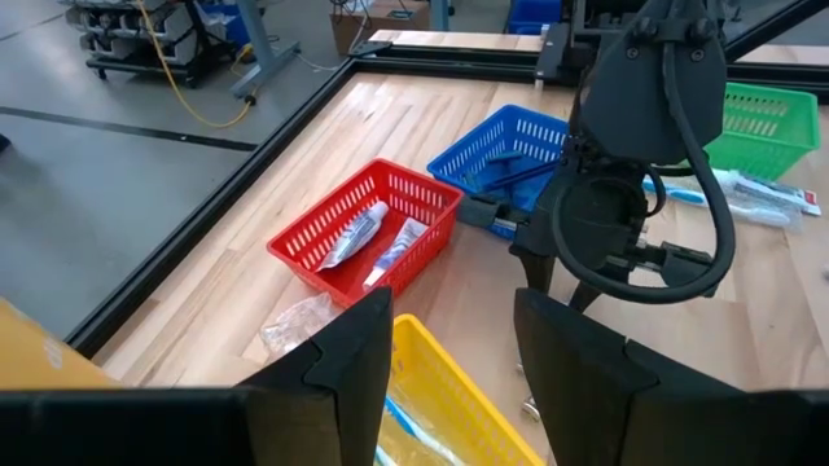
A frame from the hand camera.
find the forward offset of the red basket located at (419,198) from the fingertips along the gripper's pointing direction
Report lengths in cm. A rough figure will do. Write numbers in words.
Answer:
thirty-one centimetres
camera view, up or down, to get the fingers pointed at the toothbrush located at (407,422)
Answer:
down
how far is the yellow basket located at (444,395) in front of gripper along the direction its pointing
Report lengths in cm. A rough figure will do. Write numbers in words.
Answer:
thirteen centimetres
The gripper must shift which way to line up with the blue basket located at (520,130), left or right?
Answer:
right
The red basket located at (419,198), left or right of the fingertips, and how much (cm)? A rough figure will do. Write numbers in words.
Answer:
left: one centimetre
Determine the axial distance between the fingertips and the toothbrush located at (407,422). Report lengths in cm. A rough figure will do. Write numbers in words.
Answer:
eleven centimetres
